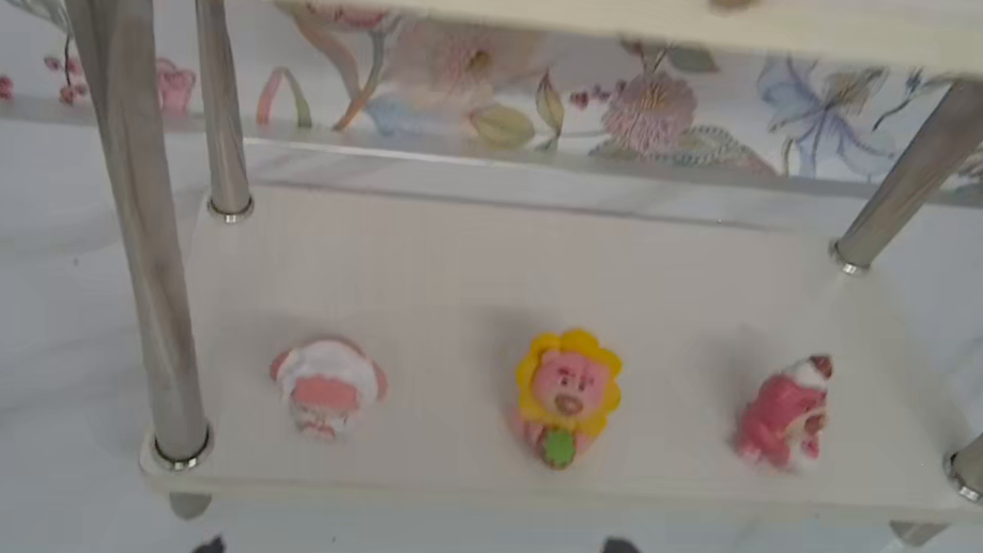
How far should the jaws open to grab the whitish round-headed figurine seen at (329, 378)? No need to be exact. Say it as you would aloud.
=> Forty-six millimetres.
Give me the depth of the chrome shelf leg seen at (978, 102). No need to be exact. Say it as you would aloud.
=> Four hundred thirty-three millimetres.
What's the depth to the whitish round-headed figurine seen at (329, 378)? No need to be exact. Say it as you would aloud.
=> Three hundred fifty-three millimetres.
